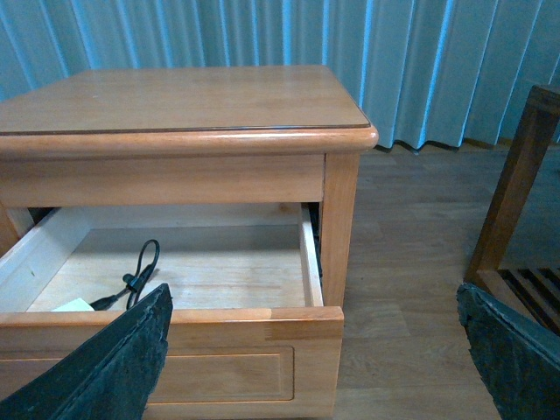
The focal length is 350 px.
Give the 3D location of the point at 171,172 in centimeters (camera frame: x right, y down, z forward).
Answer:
(-12.0, -4.6, 38.5)

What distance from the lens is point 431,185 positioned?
4.527 feet

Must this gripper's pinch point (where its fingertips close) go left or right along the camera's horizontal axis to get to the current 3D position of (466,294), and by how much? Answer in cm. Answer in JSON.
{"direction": "right", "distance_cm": 4.3}

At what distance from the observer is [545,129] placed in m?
0.667

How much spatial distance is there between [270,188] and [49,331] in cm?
24.5

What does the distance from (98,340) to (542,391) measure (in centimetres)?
9.3

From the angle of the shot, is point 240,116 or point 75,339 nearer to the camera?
point 75,339

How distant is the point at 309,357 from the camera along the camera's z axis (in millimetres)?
291

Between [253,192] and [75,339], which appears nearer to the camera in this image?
[75,339]

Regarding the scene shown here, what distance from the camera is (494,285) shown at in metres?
0.819

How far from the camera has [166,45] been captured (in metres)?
1.314

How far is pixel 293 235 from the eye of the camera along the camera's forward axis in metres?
0.534

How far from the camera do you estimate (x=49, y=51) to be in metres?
1.258

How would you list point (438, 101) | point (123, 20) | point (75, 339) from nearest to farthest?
1. point (75, 339)
2. point (123, 20)
3. point (438, 101)

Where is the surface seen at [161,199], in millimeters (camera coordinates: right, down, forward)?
(-138, -18, 403)

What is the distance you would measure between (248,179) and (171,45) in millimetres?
1171

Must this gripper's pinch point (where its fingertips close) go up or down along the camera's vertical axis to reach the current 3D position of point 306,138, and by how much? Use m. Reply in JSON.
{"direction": "up", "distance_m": 0.100}

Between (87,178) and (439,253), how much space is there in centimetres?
92.5

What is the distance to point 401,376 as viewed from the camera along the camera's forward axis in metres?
0.664

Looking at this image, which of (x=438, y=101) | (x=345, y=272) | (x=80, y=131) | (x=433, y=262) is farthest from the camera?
(x=438, y=101)

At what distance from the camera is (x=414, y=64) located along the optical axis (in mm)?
1515

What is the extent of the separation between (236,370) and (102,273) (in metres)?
0.272

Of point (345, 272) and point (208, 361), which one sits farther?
point (345, 272)

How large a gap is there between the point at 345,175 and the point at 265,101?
0.520ft

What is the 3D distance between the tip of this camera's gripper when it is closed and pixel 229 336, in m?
0.198

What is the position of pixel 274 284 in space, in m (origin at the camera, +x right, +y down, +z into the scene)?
(-0.008, 0.091, 0.447)

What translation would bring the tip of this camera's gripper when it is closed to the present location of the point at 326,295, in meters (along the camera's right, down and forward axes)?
(0.057, 0.092, 0.389)
